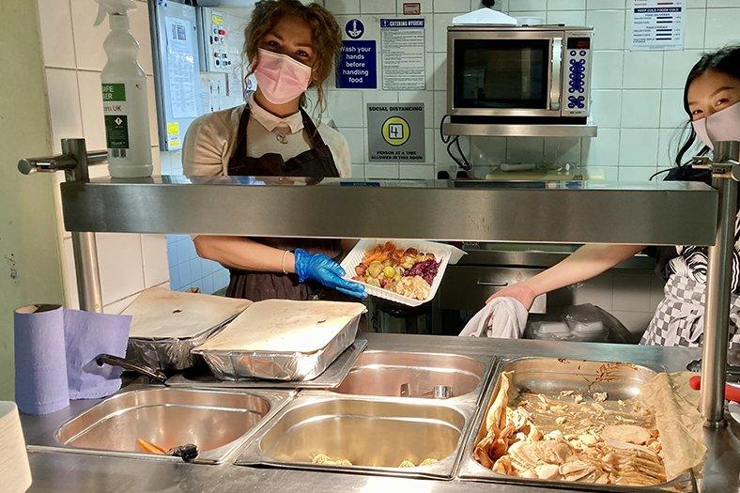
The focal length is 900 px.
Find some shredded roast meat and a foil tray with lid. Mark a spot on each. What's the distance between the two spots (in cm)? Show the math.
Shredded roast meat: pixel (570, 438), depth ≈ 129.8 cm
Foil tray with lid: pixel (282, 330), depth ≈ 147.5 cm
Gap across the image ≈ 47.0 cm
Depth gap = 147.5 - 129.8 = 17.7 cm
Total distance = sqrt(gap across the image^2 + depth gap^2) = sqrt(47.0^2 + 17.7^2) = 50.2 cm
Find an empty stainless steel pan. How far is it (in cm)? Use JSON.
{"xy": [172, 421], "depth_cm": 139.3}
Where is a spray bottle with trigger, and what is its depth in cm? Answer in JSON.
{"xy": [124, 91], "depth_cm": 130.6}
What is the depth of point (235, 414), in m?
1.38
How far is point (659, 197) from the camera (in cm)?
116.9
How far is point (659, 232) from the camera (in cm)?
117.8
